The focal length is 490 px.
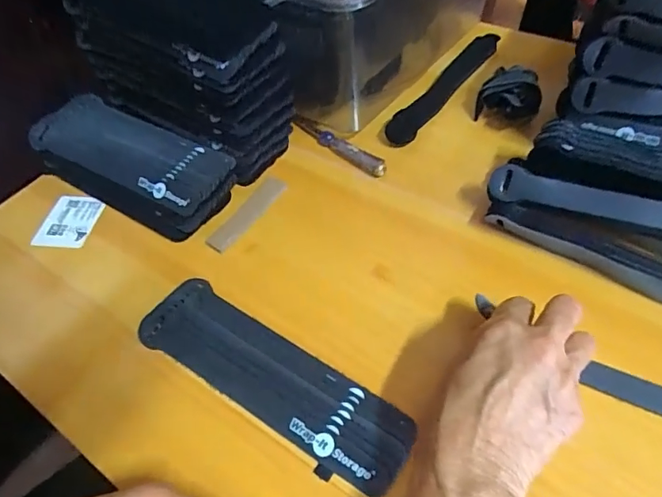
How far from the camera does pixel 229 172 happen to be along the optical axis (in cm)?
40.3

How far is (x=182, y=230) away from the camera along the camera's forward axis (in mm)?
406

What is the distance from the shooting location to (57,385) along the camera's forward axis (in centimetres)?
33.5

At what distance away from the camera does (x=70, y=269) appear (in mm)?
406

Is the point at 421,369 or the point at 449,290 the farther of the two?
the point at 449,290

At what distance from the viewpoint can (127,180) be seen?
0.426 meters

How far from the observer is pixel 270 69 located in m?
0.400

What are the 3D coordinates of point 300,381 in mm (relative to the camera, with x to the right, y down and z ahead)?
(-20, 87, 317)

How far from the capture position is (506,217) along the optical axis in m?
0.370

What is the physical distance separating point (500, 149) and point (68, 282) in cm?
39.6

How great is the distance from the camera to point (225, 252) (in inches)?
15.60

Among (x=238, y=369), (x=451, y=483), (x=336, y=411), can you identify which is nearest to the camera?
(x=451, y=483)

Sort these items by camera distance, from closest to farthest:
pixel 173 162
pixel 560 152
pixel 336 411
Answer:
pixel 336 411
pixel 560 152
pixel 173 162

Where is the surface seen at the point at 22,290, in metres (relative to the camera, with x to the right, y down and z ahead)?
(-0.252, 0.035, 0.396)

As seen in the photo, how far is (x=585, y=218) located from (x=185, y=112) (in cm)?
34.5

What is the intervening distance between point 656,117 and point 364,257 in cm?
24.8

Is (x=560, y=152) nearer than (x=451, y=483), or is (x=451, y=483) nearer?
(x=451, y=483)

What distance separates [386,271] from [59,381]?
0.805ft

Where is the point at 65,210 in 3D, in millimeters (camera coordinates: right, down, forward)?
(-246, -35, 449)

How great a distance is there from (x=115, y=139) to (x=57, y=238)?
0.340 ft

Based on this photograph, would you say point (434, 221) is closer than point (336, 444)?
No

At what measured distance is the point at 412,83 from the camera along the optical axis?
0.521 m

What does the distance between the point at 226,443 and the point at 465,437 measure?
5.91 inches
